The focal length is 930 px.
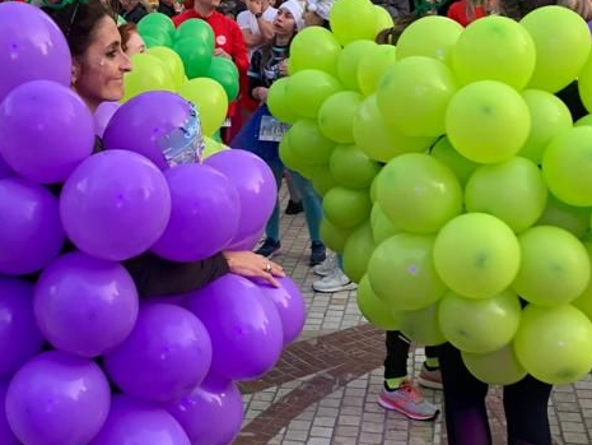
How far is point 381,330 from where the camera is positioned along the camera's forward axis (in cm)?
543

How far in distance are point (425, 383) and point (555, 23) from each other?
228 centimetres

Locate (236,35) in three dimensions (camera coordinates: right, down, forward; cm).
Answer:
(-40, -123, 607)

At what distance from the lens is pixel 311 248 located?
6758 millimetres

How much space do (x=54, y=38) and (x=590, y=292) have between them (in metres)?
1.66

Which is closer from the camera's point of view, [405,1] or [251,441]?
[251,441]

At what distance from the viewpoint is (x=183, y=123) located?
2.03m

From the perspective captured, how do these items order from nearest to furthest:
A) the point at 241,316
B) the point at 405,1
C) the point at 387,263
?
the point at 241,316 → the point at 387,263 → the point at 405,1

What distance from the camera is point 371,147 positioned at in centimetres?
296

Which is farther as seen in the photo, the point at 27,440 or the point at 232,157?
the point at 232,157

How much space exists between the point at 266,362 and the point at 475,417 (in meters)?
1.17

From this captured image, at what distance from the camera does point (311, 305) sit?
5809 mm

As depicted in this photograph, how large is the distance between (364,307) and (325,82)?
1100mm

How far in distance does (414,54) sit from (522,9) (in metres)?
0.56

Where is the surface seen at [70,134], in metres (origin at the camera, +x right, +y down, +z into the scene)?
(-0.45, -0.18, 1.82)

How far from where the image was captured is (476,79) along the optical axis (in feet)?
8.73

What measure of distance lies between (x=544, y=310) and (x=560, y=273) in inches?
6.9

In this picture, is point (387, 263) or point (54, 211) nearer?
point (54, 211)

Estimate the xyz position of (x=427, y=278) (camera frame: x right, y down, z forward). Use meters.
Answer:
(0.36, 0.16, 2.69)

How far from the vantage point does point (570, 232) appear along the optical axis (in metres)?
2.71

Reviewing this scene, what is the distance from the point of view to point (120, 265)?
1.93 metres

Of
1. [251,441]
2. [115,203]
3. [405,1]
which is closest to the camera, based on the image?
[115,203]

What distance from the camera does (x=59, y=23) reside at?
222 centimetres
